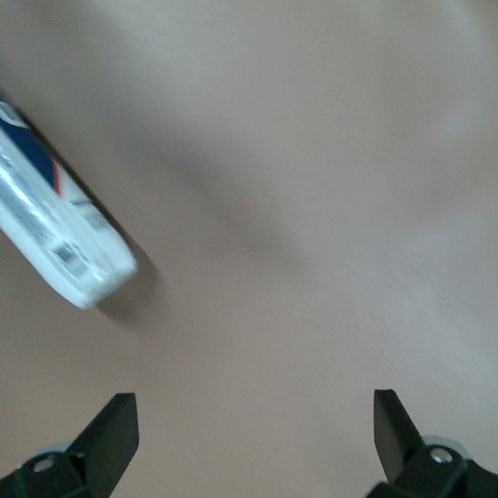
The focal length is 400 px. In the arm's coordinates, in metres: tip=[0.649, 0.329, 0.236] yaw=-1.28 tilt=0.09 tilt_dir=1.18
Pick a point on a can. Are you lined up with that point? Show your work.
Can: at (16, 178)
Spot straight below the gripper: (285, 296)
Gap right in the picture ≈ -0.220 m
Gap up in the picture ≈ 0.111 m
Picture right, in the arm's axes = (cos(yaw), sin(yaw)) = (cos(-1.28), sin(-1.28)) = (0.287, -0.958)
Picture up, in the arm's axes = (-sin(yaw), cos(yaw)) = (0.958, 0.287)
Move = gap right * picture right + gap up * picture up = -0.220 * (0.287, -0.958) + 0.111 * (0.958, 0.287) = (0.043, 0.243) m
Goal = tip + move = (0.649, 0.329) + (0.043, 0.243) = (0.692, 0.572) m
Length of the move = sqrt(0.043^2 + 0.243^2) = 0.247 m
Lined up (within 0.02 m)? 0.247 >= 0.02, so no
